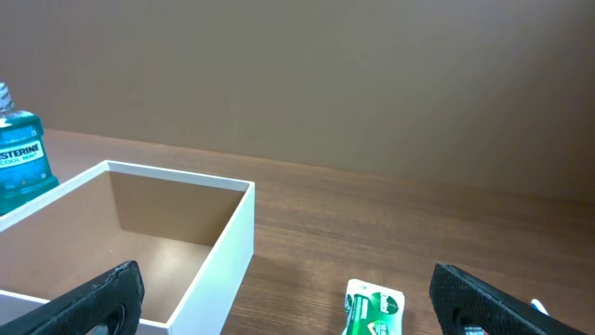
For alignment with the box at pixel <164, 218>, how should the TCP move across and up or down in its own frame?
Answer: 16.6 centimetres left, 14.5 centimetres down
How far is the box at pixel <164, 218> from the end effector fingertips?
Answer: roughly 32.9 centimetres
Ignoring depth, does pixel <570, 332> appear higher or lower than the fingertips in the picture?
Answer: lower
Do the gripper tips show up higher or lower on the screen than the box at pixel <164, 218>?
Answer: lower
